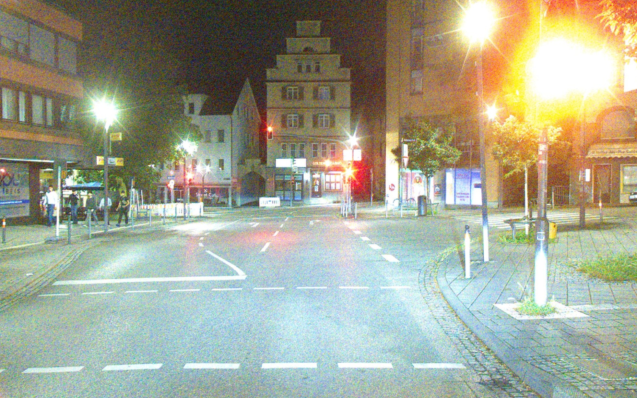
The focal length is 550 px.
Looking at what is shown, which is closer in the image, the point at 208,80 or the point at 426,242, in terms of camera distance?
the point at 426,242

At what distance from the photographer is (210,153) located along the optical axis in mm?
61638

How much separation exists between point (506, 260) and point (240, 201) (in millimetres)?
53361

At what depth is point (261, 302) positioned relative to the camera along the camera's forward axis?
7.92m

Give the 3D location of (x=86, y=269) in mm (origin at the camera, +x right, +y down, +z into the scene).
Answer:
(-5130, 1489, 12299)

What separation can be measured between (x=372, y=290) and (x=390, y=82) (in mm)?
34381

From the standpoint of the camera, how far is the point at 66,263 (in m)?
13.6

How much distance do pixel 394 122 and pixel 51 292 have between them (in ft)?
113

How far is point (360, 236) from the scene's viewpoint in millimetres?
20314

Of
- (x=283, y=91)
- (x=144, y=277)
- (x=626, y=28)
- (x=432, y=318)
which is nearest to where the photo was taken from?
(x=626, y=28)

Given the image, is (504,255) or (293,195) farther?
(293,195)

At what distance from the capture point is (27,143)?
2253cm

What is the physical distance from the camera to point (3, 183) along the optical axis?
26.7 m

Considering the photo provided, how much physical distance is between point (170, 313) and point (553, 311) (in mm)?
4923

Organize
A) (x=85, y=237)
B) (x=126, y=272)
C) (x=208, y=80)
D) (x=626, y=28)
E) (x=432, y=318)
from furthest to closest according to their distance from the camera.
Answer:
(x=208, y=80) > (x=85, y=237) > (x=126, y=272) > (x=432, y=318) > (x=626, y=28)

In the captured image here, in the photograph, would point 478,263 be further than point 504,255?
No

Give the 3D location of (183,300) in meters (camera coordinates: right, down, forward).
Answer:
(-2.02, 1.44, 8.30)

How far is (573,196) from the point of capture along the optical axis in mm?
33802

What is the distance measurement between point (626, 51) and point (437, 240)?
1153 centimetres

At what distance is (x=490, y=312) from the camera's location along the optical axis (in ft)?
23.4

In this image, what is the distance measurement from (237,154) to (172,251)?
47525 mm

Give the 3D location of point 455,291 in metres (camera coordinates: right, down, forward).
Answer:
(2.13, 1.37, 8.62)

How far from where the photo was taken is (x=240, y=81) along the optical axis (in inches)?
2567
